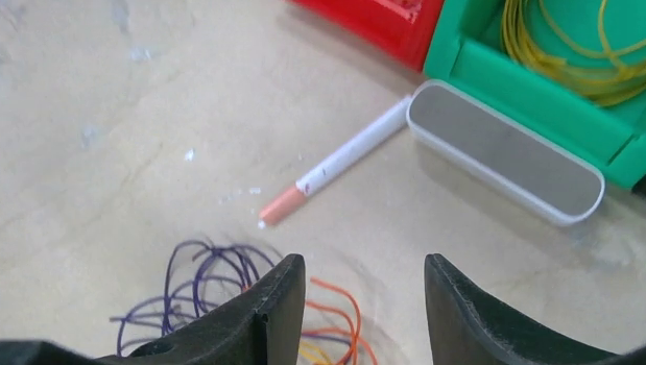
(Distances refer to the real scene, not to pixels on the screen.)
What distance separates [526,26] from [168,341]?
10.00 inches

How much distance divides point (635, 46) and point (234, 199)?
0.823 ft

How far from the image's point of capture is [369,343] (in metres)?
0.258

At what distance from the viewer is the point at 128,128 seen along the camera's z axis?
33.5 centimetres

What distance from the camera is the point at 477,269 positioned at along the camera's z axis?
0.809 feet

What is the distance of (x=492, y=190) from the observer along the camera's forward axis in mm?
252

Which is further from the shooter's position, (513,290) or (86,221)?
(86,221)

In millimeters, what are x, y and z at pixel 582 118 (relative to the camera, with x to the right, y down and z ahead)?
(121, -30, 203)

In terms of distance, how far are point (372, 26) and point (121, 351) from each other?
0.859 feet

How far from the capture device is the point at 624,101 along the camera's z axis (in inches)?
9.15

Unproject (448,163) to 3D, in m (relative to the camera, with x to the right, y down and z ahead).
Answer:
(0.074, -0.011, 0.262)

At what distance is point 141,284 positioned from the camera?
1.023ft

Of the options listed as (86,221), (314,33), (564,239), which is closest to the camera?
(564,239)

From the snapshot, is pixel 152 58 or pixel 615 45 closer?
pixel 615 45

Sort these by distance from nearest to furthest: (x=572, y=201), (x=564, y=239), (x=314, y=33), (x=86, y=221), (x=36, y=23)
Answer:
(x=572, y=201) → (x=564, y=239) → (x=314, y=33) → (x=86, y=221) → (x=36, y=23)

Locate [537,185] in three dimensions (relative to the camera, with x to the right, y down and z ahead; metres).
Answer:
(0.104, 0.001, 0.210)

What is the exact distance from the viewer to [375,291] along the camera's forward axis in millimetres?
262

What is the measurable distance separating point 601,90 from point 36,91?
0.388m

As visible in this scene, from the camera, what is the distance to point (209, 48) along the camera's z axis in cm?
32.6

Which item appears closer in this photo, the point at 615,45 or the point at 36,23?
the point at 615,45

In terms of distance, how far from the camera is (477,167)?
0.221 metres

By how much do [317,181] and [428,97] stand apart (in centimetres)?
8.3

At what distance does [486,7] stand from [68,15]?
308 millimetres
